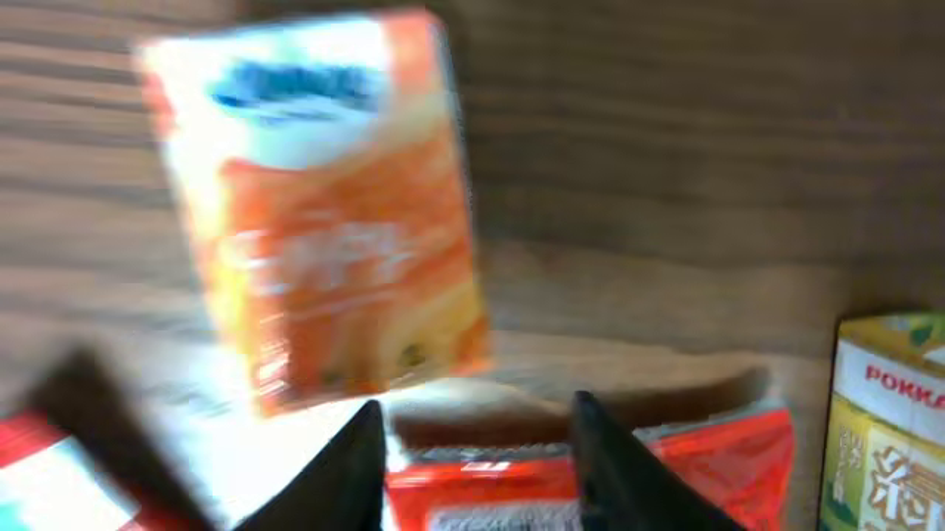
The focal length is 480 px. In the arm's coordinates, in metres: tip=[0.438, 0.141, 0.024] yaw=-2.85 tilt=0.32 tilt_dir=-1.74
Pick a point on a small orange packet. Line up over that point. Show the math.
Small orange packet: pixel (332, 208)
Spot straight below the gripper: (449, 375)
Error right in the picture ~ -0.025 m
Error up in the picture ~ 0.044 m
Picture right, in the arm's axes = (cos(yaw), sin(yaw)) = (cos(-2.85), sin(-2.85)) = (-0.958, -0.287)
Picture up, in the arm's axes = (-sin(yaw), cos(yaw)) = (0.287, -0.958)
Move = error right * picture right + error up * picture up = -0.025 * (-0.958, -0.287) + 0.044 * (0.287, -0.958) = (0.037, -0.035) m
Goal = tip + move = (0.438, 0.141) + (0.037, -0.035) = (0.475, 0.106) m
Distance to move = sqrt(0.037**2 + (-0.035)**2) = 0.051 m
Lined up already (within 0.02 m)? 0.051 >= 0.02, so no
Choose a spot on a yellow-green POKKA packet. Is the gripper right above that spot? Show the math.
Yellow-green POKKA packet: pixel (894, 429)
Spot straight below the gripper: (449, 375)
Error right in the picture ~ 0.116 m
Error up in the picture ~ -0.013 m
Picture right, in the arm's axes = (cos(yaw), sin(yaw)) = (cos(-2.85), sin(-2.85)) = (-0.958, -0.287)
Picture up, in the arm's axes = (-sin(yaw), cos(yaw)) = (0.287, -0.958)
Move = error right * picture right + error up * picture up = 0.116 * (-0.958, -0.287) + (-0.013) * (0.287, -0.958) = (-0.115, -0.021) m
Goal = tip + move = (0.438, 0.141) + (-0.115, -0.021) = (0.323, 0.120) m
Distance to move = sqrt((-0.115)**2 + (-0.021)**2) = 0.117 m
Lined up (within 0.02 m)? 0.117 >= 0.02, so no
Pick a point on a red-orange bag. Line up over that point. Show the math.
Red-orange bag: pixel (517, 484)
Spot straight below the gripper: (449, 375)
Error right in the picture ~ 0.016 m
Error up in the picture ~ -0.024 m
Picture right, in the arm's axes = (cos(yaw), sin(yaw)) = (cos(-2.85), sin(-2.85)) = (-0.958, -0.287)
Picture up, in the arm's axes = (-sin(yaw), cos(yaw)) = (0.287, -0.958)
Move = error right * picture right + error up * picture up = 0.016 * (-0.958, -0.287) + (-0.024) * (0.287, -0.958) = (-0.022, 0.018) m
Goal = tip + move = (0.438, 0.141) + (-0.022, 0.018) = (0.416, 0.159) m
Distance to move = sqrt((-0.022)**2 + 0.018**2) = 0.028 m
Lined up already (within 0.02 m)? 0.028 >= 0.02, so no
